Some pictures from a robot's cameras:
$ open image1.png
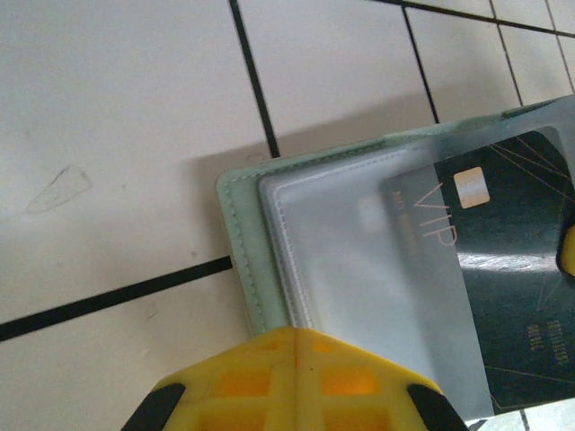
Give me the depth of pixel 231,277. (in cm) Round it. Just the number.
11

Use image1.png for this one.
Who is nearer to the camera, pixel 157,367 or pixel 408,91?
pixel 157,367

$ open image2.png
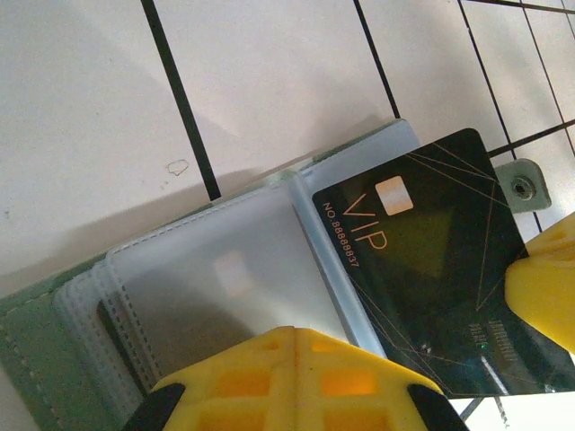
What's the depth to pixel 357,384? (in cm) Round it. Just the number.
7

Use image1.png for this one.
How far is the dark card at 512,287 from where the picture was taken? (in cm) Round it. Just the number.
11

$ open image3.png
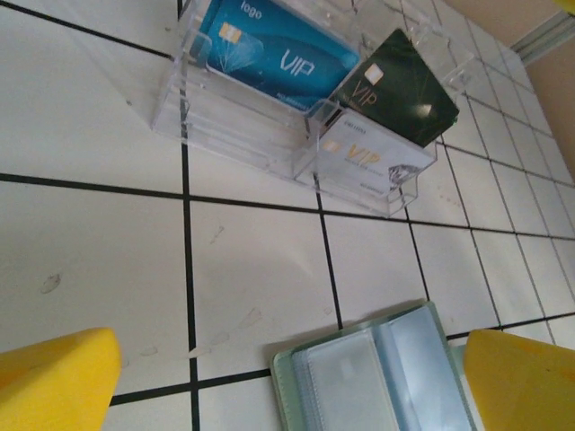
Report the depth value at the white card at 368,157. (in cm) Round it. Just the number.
26

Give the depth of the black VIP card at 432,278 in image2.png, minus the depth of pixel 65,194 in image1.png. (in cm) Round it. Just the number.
2

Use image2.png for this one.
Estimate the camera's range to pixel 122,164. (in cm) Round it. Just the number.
10

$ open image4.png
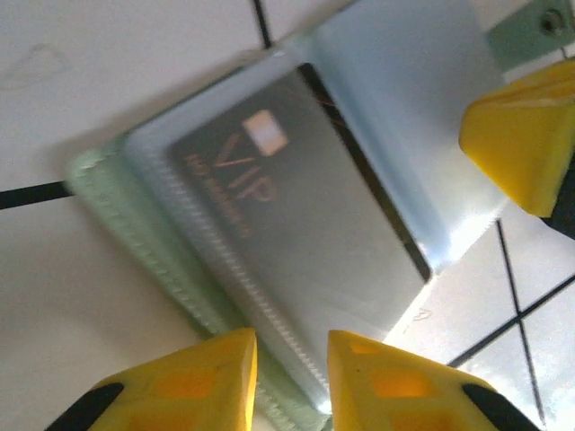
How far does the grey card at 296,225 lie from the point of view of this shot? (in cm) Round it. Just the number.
10

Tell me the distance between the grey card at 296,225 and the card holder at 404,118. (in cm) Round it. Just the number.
6

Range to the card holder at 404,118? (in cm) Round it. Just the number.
12

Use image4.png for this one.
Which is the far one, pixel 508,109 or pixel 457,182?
pixel 457,182

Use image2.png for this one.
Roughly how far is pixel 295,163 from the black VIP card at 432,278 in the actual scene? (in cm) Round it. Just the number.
6

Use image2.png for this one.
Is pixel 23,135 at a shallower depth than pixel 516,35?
yep

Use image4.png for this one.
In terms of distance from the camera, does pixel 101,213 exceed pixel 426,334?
nope

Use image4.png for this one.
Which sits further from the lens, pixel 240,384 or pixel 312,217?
pixel 312,217

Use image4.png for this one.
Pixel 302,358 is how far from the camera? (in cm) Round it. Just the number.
10

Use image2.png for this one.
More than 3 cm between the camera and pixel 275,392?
yep

